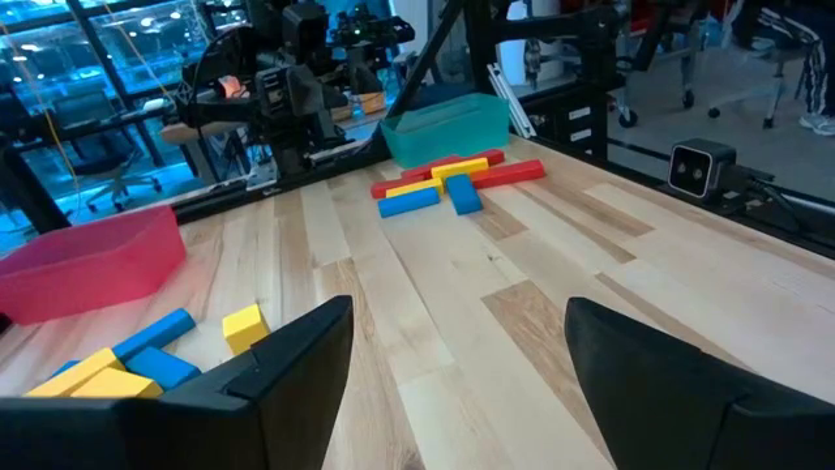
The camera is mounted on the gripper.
Q: How far must I push the gripper forward so the fingertips line up with the blue block seen at (405, 203)? I need it in centimetres. Tell me briefly.
A: It's 34.5 cm.
Q: Could you tell me how far to the left or right the yellow block seen at (59, 387) is from the fingers? I need it in centimetres. Tell me briefly.
A: Estimate: 27.1 cm to the left.
Q: From the jaws, how far left or right is the blue block seen at (405, 203)? I need it in centimetres. Tell me briefly.
A: Approximately 2.9 cm to the left.
